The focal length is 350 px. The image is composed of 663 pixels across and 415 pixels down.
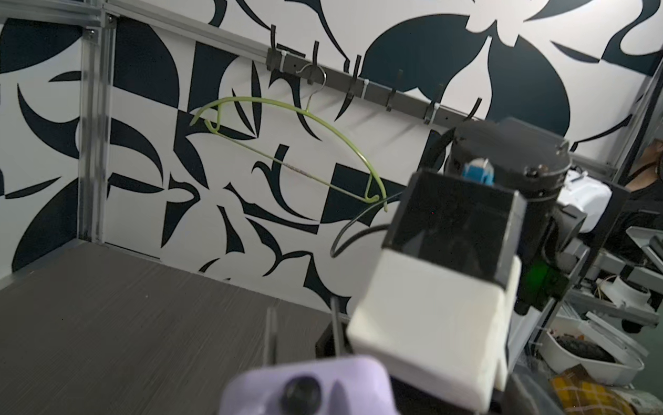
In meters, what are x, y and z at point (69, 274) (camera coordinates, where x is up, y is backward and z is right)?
(-0.112, -0.717, -0.466)

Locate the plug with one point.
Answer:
[336, 331]

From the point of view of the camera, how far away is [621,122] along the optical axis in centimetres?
61.8

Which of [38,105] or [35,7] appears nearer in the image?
[35,7]

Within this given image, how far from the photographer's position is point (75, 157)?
2.526 feet

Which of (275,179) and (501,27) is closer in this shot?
(501,27)

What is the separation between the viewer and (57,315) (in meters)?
0.64

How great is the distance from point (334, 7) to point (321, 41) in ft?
0.20

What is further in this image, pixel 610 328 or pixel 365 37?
pixel 610 328

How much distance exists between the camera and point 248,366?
2.048ft

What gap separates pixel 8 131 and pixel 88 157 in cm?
16.1

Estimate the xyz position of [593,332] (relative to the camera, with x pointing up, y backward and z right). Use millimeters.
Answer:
(-311, -857, 700)

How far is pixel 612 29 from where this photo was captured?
1.875 ft

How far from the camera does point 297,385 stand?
0.232ft

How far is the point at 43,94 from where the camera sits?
26.11 inches

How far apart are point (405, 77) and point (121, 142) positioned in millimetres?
598

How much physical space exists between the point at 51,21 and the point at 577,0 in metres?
0.90

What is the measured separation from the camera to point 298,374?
74 mm
